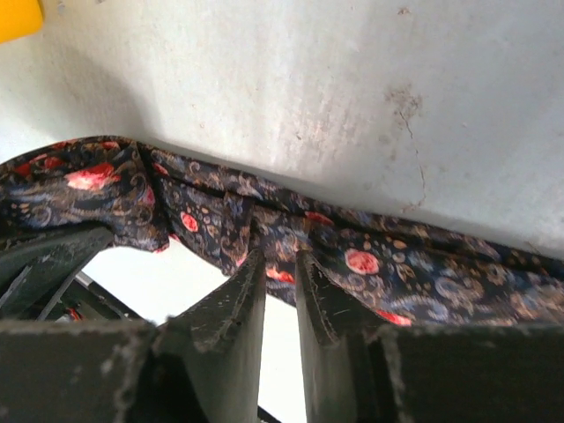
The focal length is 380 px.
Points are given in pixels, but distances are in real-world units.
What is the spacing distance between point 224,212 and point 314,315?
0.090 metres

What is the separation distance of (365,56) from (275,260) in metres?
0.089

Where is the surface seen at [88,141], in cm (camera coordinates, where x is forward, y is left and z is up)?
(17.4, 8.9, 3.2)

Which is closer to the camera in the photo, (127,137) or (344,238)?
(344,238)

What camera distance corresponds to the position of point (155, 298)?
288 millimetres

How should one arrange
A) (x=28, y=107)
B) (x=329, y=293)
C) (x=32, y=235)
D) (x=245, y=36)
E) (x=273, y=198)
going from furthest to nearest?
1. (x=28, y=107)
2. (x=32, y=235)
3. (x=273, y=198)
4. (x=245, y=36)
5. (x=329, y=293)

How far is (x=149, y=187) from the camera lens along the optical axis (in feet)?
0.602

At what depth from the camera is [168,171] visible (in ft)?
0.582

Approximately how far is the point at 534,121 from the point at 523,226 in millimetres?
31

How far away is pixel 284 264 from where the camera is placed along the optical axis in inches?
6.27

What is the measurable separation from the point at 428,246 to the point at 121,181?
0.428 feet

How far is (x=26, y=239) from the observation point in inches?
6.66

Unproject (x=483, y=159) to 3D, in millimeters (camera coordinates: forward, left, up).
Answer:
(103, -55, 14)

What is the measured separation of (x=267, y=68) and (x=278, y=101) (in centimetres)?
1.1

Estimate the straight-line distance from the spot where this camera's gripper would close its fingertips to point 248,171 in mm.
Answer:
37

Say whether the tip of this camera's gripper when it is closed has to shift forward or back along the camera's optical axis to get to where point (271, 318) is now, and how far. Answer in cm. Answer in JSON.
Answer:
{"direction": "forward", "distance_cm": 6.1}

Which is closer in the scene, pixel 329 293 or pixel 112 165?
pixel 329 293

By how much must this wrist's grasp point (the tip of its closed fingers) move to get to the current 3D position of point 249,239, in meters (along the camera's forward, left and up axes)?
(0.013, 0.013, 0.006)

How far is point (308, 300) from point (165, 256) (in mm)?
169

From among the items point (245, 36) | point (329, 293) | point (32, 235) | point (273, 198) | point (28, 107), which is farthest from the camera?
point (28, 107)

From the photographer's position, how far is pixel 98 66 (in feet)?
0.559

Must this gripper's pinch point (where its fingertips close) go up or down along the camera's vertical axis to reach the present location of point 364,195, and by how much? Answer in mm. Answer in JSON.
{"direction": "up", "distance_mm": 24}

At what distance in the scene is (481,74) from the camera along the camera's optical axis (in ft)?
0.301

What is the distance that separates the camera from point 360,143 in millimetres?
120

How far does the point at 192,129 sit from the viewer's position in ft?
0.523

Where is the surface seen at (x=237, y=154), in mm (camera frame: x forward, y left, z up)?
(153, 18, 23)
